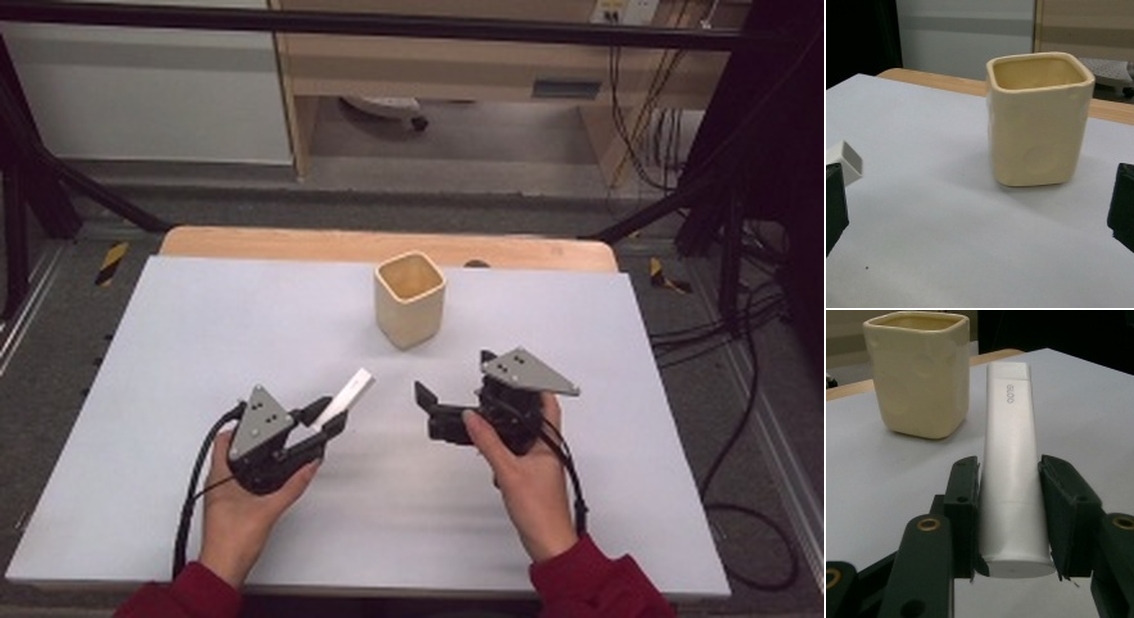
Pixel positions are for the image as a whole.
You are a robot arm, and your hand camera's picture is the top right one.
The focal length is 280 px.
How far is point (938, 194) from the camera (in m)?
0.290
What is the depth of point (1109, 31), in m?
1.193
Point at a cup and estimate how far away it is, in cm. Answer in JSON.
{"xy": [1039, 118], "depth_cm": 22.4}
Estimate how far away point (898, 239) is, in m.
0.251
